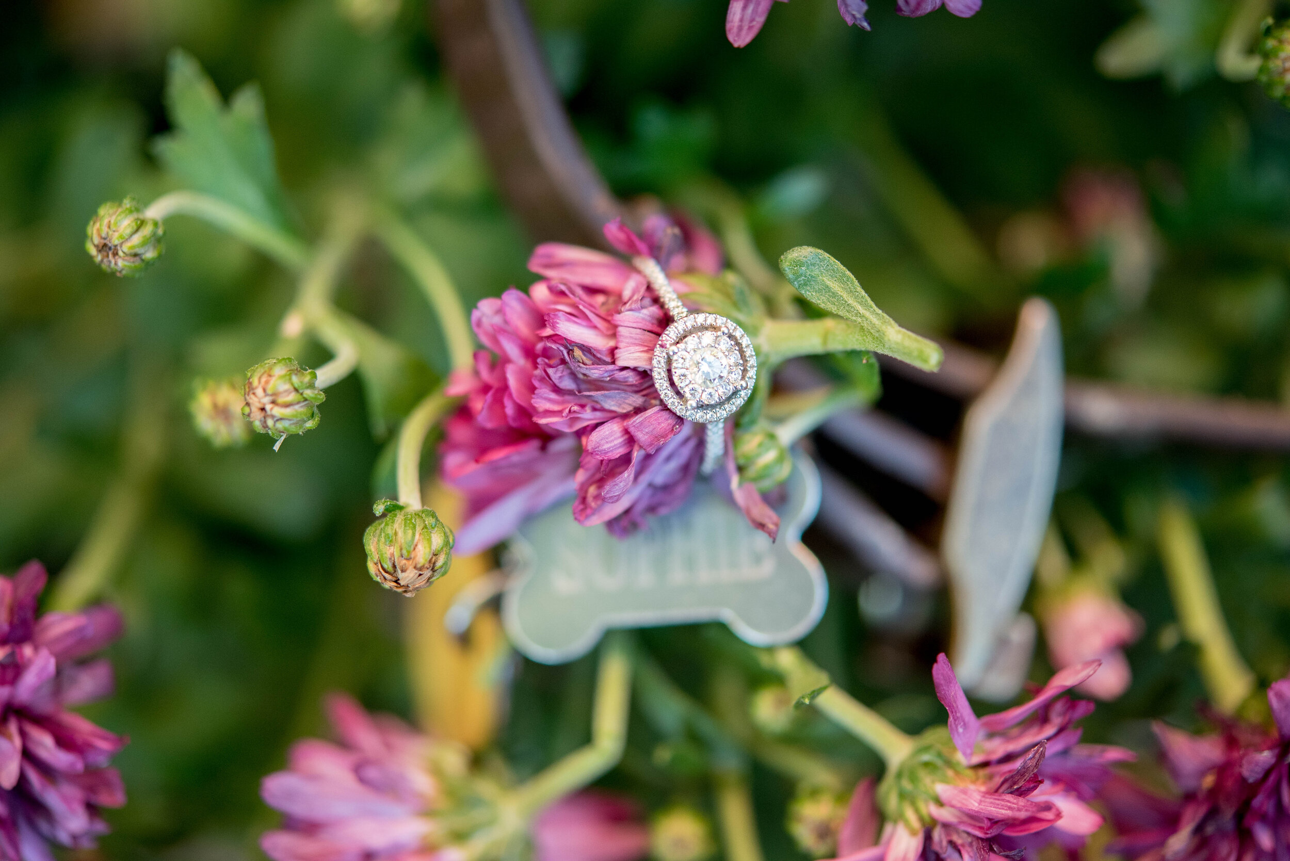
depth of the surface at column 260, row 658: 22.5 centimeters.
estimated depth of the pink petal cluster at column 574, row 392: 12.1 centimeters.
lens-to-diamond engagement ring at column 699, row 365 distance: 11.8 centimeters.
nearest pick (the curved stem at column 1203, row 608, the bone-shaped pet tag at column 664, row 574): The bone-shaped pet tag.
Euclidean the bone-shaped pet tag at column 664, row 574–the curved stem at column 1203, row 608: 7.9 centimeters.
